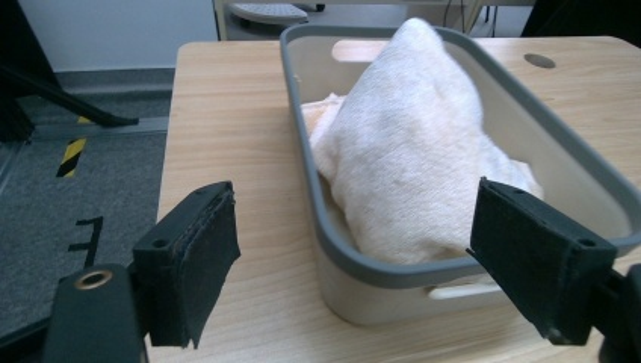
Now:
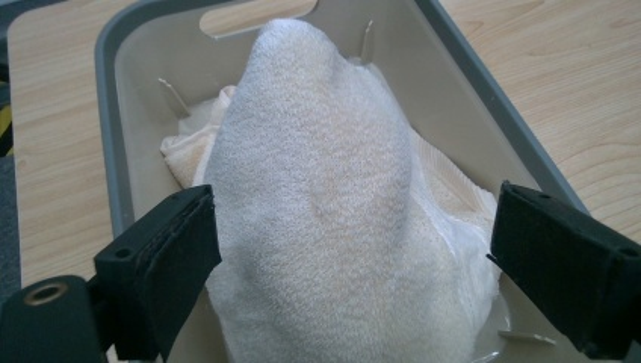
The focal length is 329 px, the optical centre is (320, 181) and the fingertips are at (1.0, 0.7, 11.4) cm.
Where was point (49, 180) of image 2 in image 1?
[192, 127]
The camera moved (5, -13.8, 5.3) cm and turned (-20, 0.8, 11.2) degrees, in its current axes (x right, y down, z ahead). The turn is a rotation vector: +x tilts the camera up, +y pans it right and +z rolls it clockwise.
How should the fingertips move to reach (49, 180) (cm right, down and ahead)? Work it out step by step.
Same point in image 1: (192, 127)
Lens distortion: small
Without the rotation = (192, 127) rotated by (20, -0.8, -11.2) degrees = (150, 28)
Parallax in y = 28 - 180 = -152 px
Pixels from centre = 28 - 181 = -153 px
Depth = (focal length × move down - pixels from centre × move ahead) / parallax = (329 × (-13.8) - (-153) × 5.3) / (-152) = (-4540.2 - (-810.9)) / (-152) = -3729.3 / (-152) = 24.5 cm
Right of the camera ≈ -20.5 cm
Down from the camera ≈ -0.1 cm
From the fingertips = (right, down, depth) - fingertips = (-20.5, -0.1, 24.5) - (1.0, 0.7, 11.4) = (-21.5, -0.8, 13.1) cm
If I closed now, would that point be between the fingertips? no
